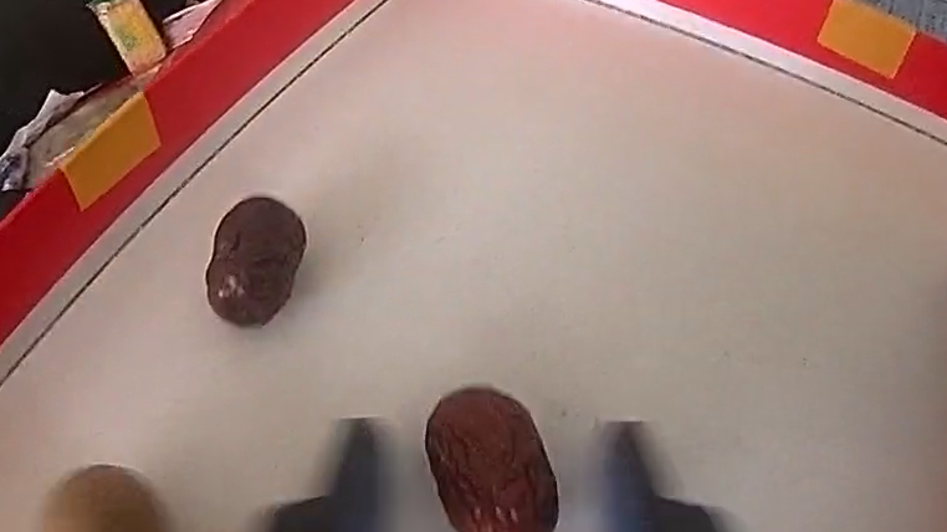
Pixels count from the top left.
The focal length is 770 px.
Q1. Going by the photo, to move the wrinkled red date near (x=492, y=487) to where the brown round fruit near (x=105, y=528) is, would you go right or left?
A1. left

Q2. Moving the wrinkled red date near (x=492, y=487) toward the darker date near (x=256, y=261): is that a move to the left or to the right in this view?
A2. left

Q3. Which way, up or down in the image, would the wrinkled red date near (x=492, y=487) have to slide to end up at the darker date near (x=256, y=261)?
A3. up

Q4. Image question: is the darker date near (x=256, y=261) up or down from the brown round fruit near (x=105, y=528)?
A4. up

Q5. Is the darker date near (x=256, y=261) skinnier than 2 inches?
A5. yep

